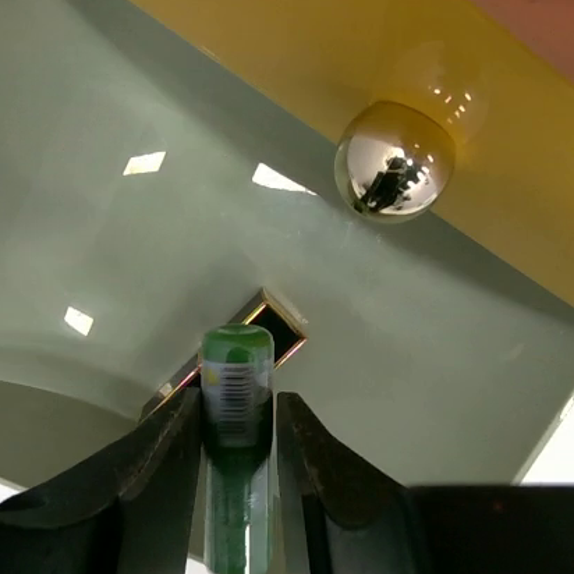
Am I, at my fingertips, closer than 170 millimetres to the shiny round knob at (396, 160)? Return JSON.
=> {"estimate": true}
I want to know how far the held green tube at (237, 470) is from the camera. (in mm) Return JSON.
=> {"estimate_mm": 138}
